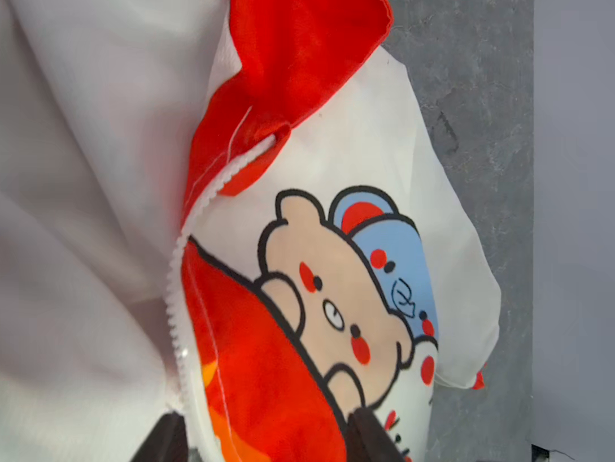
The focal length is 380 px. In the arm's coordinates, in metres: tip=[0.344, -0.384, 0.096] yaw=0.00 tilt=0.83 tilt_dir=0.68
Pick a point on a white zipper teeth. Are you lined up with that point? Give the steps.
White zipper teeth: at (195, 400)
Spot straight below the gripper: (164, 378)
Offset right in the picture ≈ 0.009 m
Offset up in the picture ≈ -0.008 m
Picture right, in the arm's axes = (cos(yaw), sin(yaw)) = (cos(0.00), sin(0.00)) = (1.000, 0.000)
Picture up, in the arm's axes = (-sin(yaw), cos(yaw)) = (0.000, 1.000)
Move = offset right × picture right + offset up × picture up = 0.009 × (1.000, 0.000) + (-0.008) × (0.000, 1.000) = (0.009, -0.008) m
Target = tip + move = (0.344, -0.384) + (0.009, -0.008) = (0.353, -0.392) m
Distance to move = √(0.009² + (-0.008)²) = 0.012 m
Lined up (within 0.02 m)? 0.012 < 0.02, so yes
